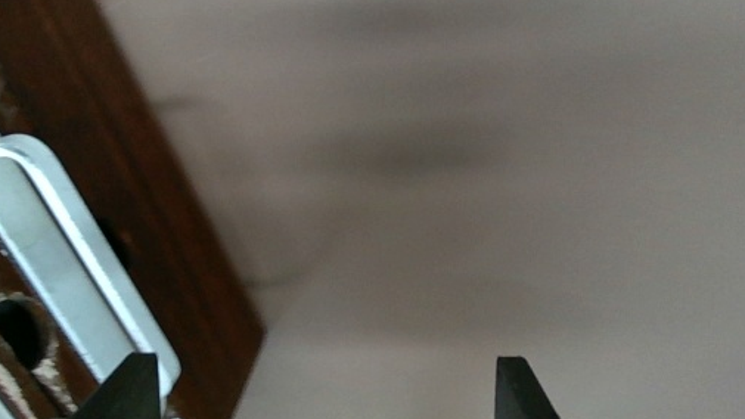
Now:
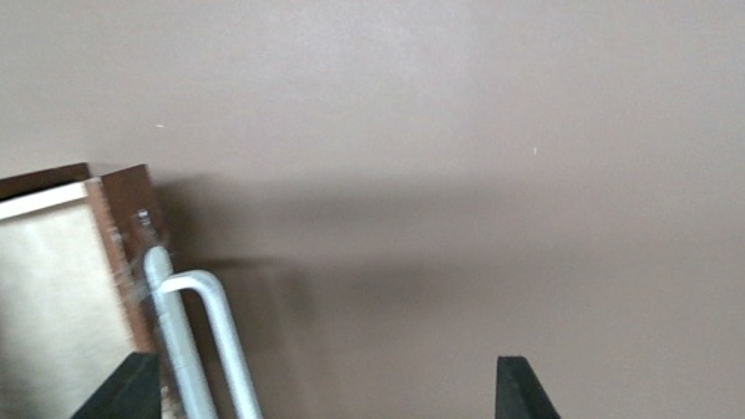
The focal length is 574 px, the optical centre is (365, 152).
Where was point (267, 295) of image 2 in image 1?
[310, 113]
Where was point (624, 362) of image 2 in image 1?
out of view
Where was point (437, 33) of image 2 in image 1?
out of view
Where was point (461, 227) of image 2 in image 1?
[563, 17]
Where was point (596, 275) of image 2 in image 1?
out of view
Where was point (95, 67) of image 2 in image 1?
out of view
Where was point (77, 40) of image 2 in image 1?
out of view
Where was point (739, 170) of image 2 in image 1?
out of view
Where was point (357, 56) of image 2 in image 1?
out of view
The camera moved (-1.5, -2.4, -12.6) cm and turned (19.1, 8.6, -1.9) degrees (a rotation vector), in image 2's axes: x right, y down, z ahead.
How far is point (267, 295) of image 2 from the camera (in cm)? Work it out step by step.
Same point in image 1: (310, 113)
Lens distortion: small
Corrected for the turn = (310, 113) rotated by (-19.1, -8.6, 1.9) degrees = (215, 307)
Shift in x = 215 - 267 = -52 px
Pixels from centre = 215 - 365 = -150 px
Depth = (focal length * move right - pixels from centre * move ahead) / shift = (574 * (-1.5) - (-150) * (-12.6)) / (-52) = (-861 - 1890) / (-52) = -2751 / (-52) = 52.9 cm
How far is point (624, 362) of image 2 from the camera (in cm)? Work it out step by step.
Same point in image 1: out of view, so can't triangulate
Depth by eye ≈ 54.5 cm
